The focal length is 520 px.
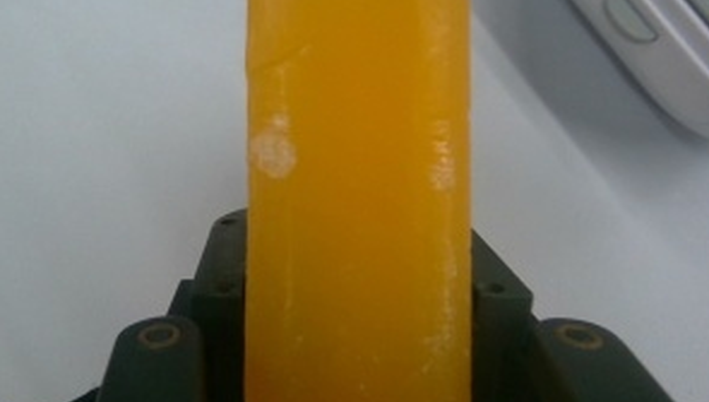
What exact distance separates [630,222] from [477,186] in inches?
2.29

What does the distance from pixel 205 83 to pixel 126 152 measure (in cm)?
4.0

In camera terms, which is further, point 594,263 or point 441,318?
point 594,263

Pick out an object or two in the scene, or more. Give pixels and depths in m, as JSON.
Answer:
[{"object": "bar", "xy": [356, 232], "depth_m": 0.067}, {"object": "dish", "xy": [698, 15], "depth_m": 0.162}]

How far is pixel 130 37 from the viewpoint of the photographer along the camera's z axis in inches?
7.81

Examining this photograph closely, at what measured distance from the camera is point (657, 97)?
0.618 feet

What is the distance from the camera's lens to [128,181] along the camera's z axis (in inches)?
7.33

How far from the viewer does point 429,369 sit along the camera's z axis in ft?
0.221

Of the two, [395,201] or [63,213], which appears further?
[63,213]

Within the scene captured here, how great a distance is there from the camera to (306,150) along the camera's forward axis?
0.219 feet

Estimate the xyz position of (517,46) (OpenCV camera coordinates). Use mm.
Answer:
(63, -60, 217)

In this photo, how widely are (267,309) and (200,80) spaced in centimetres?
15.2

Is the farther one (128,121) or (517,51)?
(517,51)

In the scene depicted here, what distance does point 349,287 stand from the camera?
0.066 m

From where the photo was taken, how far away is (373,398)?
66 millimetres

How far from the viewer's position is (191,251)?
0.184 meters

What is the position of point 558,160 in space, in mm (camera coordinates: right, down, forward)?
(76, -15, 208)

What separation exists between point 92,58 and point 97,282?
87 mm
